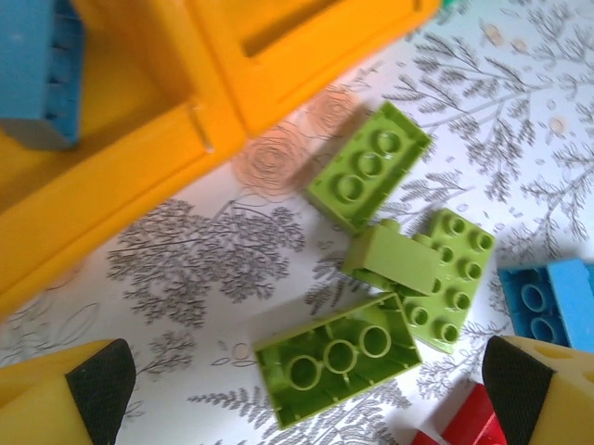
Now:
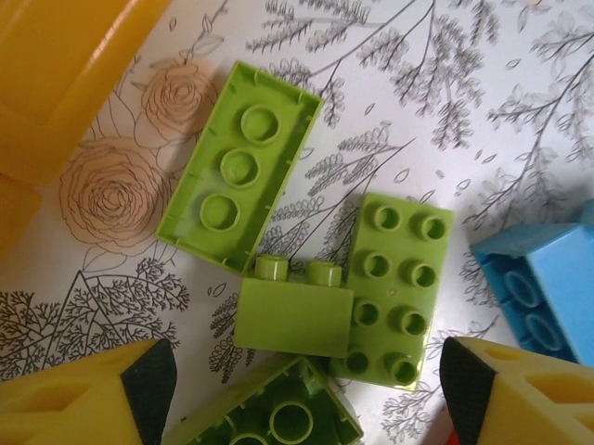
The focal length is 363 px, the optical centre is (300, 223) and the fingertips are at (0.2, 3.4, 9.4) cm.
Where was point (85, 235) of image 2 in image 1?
[243, 177]
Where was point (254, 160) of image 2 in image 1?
[381, 163]
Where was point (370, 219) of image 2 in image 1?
[446, 223]
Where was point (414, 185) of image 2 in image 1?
[469, 216]
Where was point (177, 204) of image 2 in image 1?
[325, 174]
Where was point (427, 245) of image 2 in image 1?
[477, 252]
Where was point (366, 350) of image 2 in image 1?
[428, 310]
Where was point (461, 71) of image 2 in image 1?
[509, 156]
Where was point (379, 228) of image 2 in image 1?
[451, 230]
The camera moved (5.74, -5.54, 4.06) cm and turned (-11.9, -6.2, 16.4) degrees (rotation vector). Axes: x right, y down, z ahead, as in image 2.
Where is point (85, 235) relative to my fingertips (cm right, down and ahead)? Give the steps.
Match in image 1: (243, 177)
Lens distortion: small
With the camera's turn undone = (243, 177) rotated by (11.9, 6.2, -16.4) degrees = (259, 113)
Disparity in x = 259 - 85 = 174 px
Pixels from centre = 259 - 300 = -41 px
Depth = (focal length × move right - pixels from centre × move ahead) / disparity = (363 × 5.74 - (-41) × 4.06) / 174 = (2083.62 - (-166.46)) / 174 = 2250.08 / 174 = 12.9 cm
Right of the camera = (x - centre x) × depth / focal length = (85 - 300) × 12.9 / 363 = -7.6 cm
Down from the camera = (y - centre y) × depth / focal length = (235 - 223) × 12.9 / 363 = 0.4 cm
From the fingertips = (right, down, depth) - fingertips = (-7.6, 0.4, 12.9) - (0.2, 3.4, 9.4) = (-7.8, -3.0, 3.5) cm
If I closed now, would that point be between the fingertips? no
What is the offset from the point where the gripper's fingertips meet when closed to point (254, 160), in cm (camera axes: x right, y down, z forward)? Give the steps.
Match in image 1: (381, 163)
Lens distortion: small
With the camera's turn undone = (381, 163) rotated by (11.9, 6.2, -16.4) degrees = (396, 50)
Disparity in x = 396 - 254 = 142 px
Pixels from centre = 396 - 300 = 96 px
Depth = (focal length × move right - pixels from centre × move ahead) / disparity = (363 × 5.74 - 96 × 4.06) / 142 = (2083.62 - 389.76) / 142 = 1693.86 / 142 = 11.9 cm
Right of the camera = (x - centre x) × depth / focal length = (254 - 300) × 11.9 / 363 = -1.5 cm
Down from the camera = (y - centre y) × depth / focal length = (160 - 223) × 11.9 / 363 = -2.1 cm
From the fingertips = (right, down, depth) - fingertips = (-1.5, -2.1, 11.9) - (0.2, 3.4, 9.4) = (-1.7, -5.5, 2.5) cm
If I closed now, would that point be between the fingertips? no
